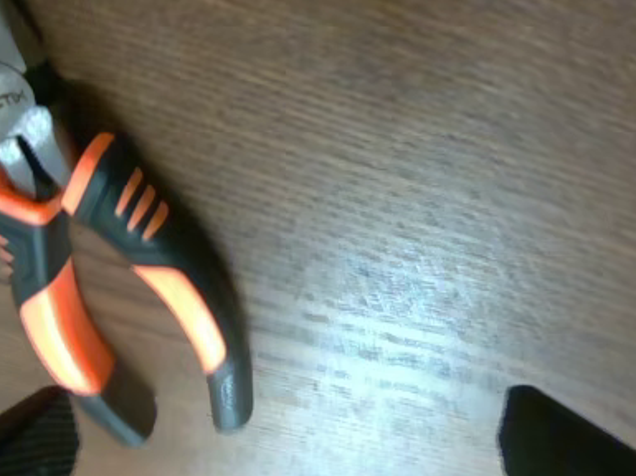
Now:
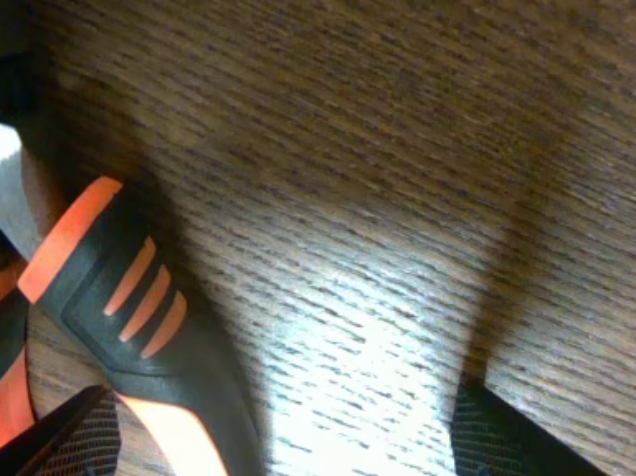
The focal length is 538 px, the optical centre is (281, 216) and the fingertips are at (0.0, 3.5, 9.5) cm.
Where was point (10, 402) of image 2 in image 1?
[68, 292]
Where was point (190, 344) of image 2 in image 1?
[174, 229]
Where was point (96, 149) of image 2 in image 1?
[96, 116]
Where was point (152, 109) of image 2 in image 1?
[126, 85]
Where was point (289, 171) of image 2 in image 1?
[218, 112]
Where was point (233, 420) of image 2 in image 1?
[212, 280]
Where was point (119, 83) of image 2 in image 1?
[103, 72]
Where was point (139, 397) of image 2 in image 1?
[145, 264]
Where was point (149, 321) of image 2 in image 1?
[144, 216]
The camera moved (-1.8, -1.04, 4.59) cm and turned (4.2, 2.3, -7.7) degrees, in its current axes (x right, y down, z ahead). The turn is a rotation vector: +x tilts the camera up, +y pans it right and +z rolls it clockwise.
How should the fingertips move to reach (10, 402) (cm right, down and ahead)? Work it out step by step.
In image 1: (68, 292)
Lens distortion: small
With the camera's turn undone = (68, 292) rotated by (-4.2, -2.3, 7.7) degrees = (29, 303)
Shift in y = 303 − 402 = -99 px
Pixels from centre = 303 − 216 = 87 px
Depth = (focal length × move down − pixels from centre × move ahead) ÷ shift = (538 × (-1.04) − 87 × 4.59) ÷ (-99) = (-559.52 − 399.33) ÷ (-99) = -958.85 ÷ (-99) = 9.7 cm
Right of the camera = (x − centre x) × depth ÷ focal length = (10 − 281) × 9.7 ÷ 538 = -4.9 cm
Down from the camera = (y − centre y) × depth ÷ focal length = (402 − 216) × 9.7 ÷ 538 = 3.4 cm
Offset = (right, down, depth) − fingertips = (-4.9, 3.4, 9.7) − (0.0, 3.5, 9.5) = (-4.9, -0.1, 0.2) cm
Between the fingers? maybe
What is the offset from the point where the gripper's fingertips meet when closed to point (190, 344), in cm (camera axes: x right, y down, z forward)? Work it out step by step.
In image 1: (174, 229)
Lens distortion: small
With the camera's turn undone = (174, 229) rotated by (-4.2, -2.3, 7.7) degrees = (148, 253)
Shift in y = 253 − 344 = -91 px
Pixels from centre = 253 − 216 = 37 px
Depth = (focal length × move down − pixels from centre × move ahead) ÷ shift = (538 × (-1.04) − 37 × 4.59) ÷ (-91) = (-559.52 − 169.83) ÷ (-91) = -729.35 ÷ (-91) = 8.0 cm
Right of the camera = (x − centre x) × depth ÷ focal length = (190 − 281) × 8.0 ÷ 538 = -1.4 cm
Down from the camera = (y − centre y) × depth ÷ focal length = (344 − 216) × 8.0 ÷ 538 = 1.9 cm
Offset = (right, down, depth) − fingertips = (-1.4, 1.9, 8.0) − (0.0, 3.5, 9.5) = (-1.4, -1.6, -1.5) cm
Between the fingers? no
